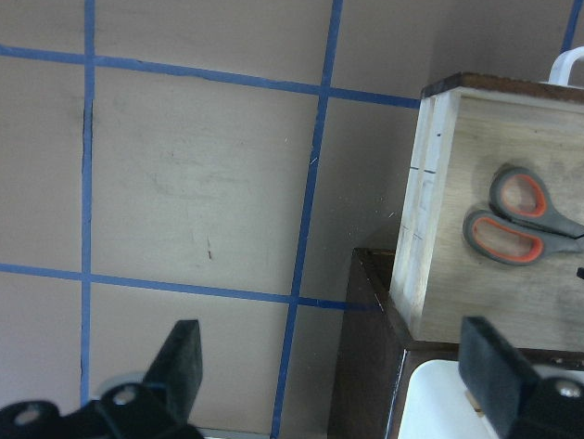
camera range to the dark brown cabinet at pixel (367, 366) ... 37.6 cm
real distance pixel (464, 325) to pixel (416, 408) ... 17.1 cm
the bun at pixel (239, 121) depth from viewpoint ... no bun in view
